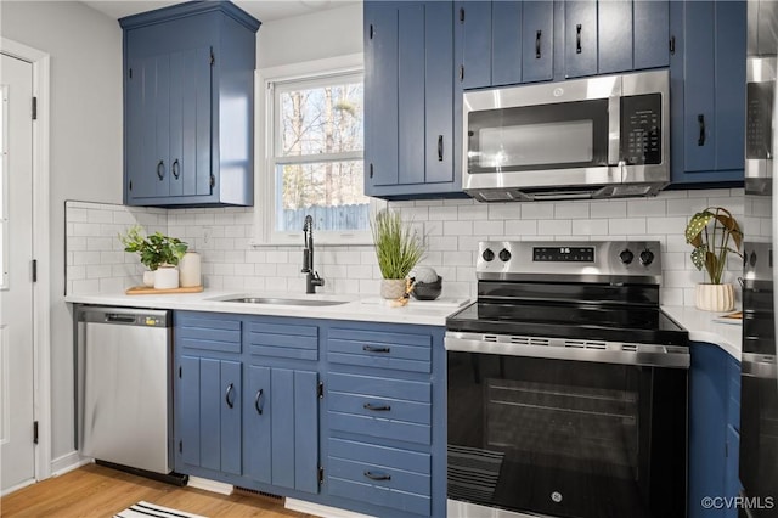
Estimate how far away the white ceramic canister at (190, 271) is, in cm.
317.2
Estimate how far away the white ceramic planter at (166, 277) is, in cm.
302.7
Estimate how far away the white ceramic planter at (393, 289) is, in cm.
247.1
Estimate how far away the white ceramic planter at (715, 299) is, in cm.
213.5
